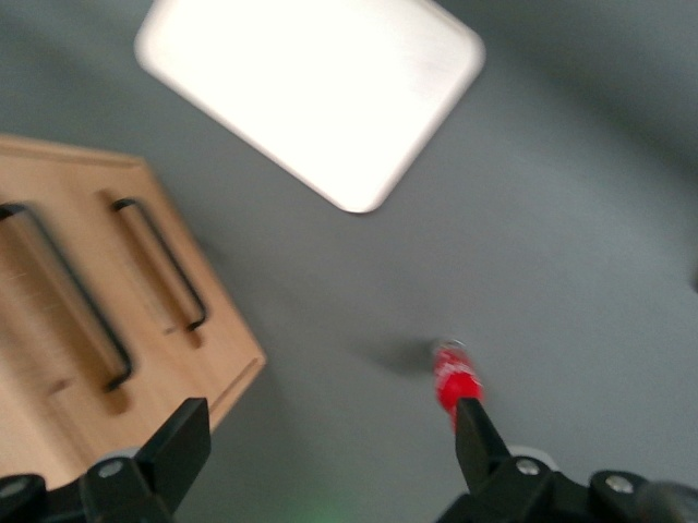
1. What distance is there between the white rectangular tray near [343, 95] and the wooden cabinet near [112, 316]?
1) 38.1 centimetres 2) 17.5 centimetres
1
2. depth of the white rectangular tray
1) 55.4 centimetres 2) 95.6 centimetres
1
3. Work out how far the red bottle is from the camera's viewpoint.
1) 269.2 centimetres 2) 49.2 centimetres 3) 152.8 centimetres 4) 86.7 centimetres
2
